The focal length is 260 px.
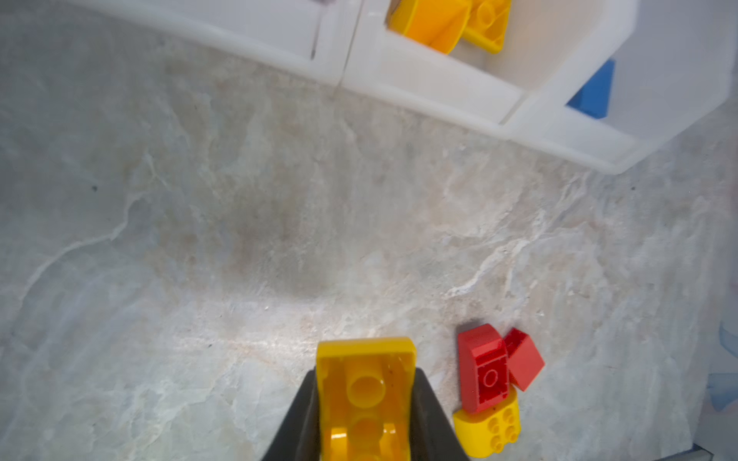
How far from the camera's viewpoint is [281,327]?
165 millimetres

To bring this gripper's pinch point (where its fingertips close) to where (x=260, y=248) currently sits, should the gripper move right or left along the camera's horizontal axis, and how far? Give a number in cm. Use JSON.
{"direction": "left", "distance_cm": 6.1}

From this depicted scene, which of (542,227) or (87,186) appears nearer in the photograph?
(87,186)

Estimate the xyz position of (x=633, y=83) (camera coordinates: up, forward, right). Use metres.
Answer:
(0.109, 0.197, 0.206)

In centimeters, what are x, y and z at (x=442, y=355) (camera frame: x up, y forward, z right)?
(-9.1, 21.0, 6.5)

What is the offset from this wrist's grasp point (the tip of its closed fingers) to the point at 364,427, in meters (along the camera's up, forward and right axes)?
(-0.005, -0.014, 0.001)

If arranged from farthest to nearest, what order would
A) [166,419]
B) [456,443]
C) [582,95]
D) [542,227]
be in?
1. [542,227]
2. [582,95]
3. [166,419]
4. [456,443]

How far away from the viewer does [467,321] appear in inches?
8.47

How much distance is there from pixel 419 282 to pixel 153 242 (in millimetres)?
167

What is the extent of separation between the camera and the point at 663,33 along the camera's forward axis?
184 mm

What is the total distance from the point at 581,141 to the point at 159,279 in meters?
0.28

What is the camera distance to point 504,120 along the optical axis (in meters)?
0.16

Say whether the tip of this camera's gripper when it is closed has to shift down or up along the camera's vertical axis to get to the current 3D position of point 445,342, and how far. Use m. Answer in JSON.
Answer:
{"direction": "down", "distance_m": 0.030}

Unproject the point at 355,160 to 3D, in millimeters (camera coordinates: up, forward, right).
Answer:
(46, 170, -5)

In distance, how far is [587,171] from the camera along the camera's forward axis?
0.808 ft

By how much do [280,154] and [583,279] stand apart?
0.998 ft

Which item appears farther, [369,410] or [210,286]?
[210,286]

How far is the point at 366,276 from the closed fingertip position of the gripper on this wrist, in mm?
91

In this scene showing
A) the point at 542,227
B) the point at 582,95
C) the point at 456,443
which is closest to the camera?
the point at 456,443

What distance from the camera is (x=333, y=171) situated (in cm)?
16.6

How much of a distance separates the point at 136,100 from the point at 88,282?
0.09m

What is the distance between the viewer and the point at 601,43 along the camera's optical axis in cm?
12.9

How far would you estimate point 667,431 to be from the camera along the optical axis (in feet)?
1.15

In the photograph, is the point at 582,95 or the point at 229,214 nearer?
the point at 229,214

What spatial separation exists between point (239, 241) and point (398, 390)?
117mm

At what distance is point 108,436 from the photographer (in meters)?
0.14

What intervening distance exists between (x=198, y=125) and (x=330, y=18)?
8.6 centimetres
